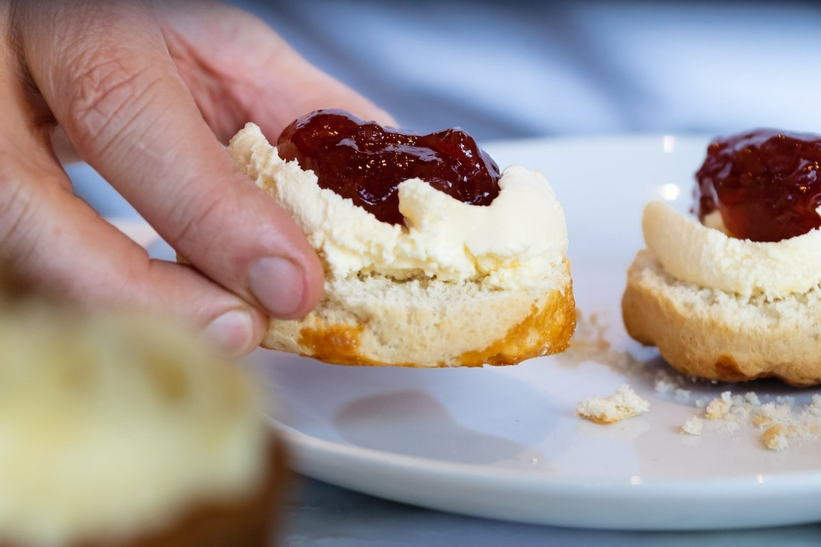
What depth does the camera see the surface at (765, 268) at?
a) 25.6 centimeters
b) 50.0 centimeters
c) 13.1 centimeters
a
distance from camera to the thick cream layer at (428, 227)?
a) 2.7 centimeters
b) 11.1 centimeters
c) 5.5 centimeters
d) 22.3 centimeters
d
If you measured straight from the scone half at (422, 269) to the jam piece at (387, 161) with a ruler, what would you get?
a) 2.0 centimeters
b) 0.9 centimeters
a
Tell me the distance from the camera to the scone half at (422, 269).
a) 51.5 centimeters
b) 23.0 centimeters
c) 77.2 centimeters
d) 34.4 centimeters
b
How far is the surface at (481, 291) located from the thick cream layer at (428, 227)?
a) 2.8 centimeters
b) 1.5 centimeters
b
What's the camera's distance to the jam piece at (387, 161)?
a) 12.4 centimeters
b) 23.1 centimeters
c) 6.6 centimeters
d) 43.2 centimeters
b
